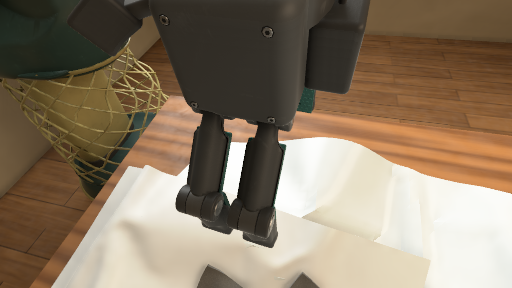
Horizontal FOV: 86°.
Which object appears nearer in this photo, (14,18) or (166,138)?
(166,138)

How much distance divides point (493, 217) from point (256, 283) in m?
0.351

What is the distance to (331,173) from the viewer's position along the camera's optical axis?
399 mm

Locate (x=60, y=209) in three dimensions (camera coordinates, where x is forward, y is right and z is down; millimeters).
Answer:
(1361, -963, 323)

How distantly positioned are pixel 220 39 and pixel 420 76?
7.237 ft

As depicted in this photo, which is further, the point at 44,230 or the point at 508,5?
the point at 508,5

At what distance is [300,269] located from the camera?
0.344m

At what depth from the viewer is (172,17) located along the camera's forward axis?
0.095 m

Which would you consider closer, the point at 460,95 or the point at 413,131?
the point at 413,131

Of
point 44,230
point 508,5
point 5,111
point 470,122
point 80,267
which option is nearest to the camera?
point 80,267

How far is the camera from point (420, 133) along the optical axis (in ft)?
1.951

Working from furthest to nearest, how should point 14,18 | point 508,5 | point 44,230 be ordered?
1. point 508,5
2. point 44,230
3. point 14,18

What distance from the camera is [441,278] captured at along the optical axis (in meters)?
0.365

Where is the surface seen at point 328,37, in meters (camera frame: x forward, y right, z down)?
(0.109, 0.029, -0.042)

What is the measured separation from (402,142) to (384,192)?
0.200 m

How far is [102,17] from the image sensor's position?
0.121 meters

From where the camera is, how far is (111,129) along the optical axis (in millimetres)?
1249

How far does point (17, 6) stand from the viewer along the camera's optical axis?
0.723 meters

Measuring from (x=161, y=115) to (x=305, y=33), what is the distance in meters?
0.635

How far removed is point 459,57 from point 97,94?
94.15 inches

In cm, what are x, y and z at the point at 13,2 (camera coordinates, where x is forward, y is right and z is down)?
(71.7, -62.9, -36.7)

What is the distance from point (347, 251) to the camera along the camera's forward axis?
348mm
